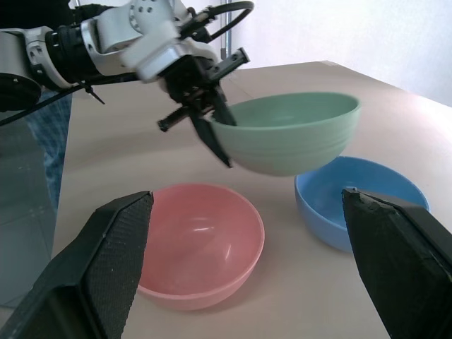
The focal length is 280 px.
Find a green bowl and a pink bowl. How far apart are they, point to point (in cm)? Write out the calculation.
Green bowl: pixel (287, 134), depth ~ 20.4 cm
Pink bowl: pixel (205, 246), depth ~ 29.4 cm
Offset across the image ~ 12.6 cm
Depth offset = 29.4 - 20.4 = 9.0 cm
Total distance = sqrt(offset across the image**2 + depth offset**2) = sqrt(12.6**2 + 9.0**2) = 15.5 cm
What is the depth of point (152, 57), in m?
0.232
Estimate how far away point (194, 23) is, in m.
0.228
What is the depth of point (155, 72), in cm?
23.6
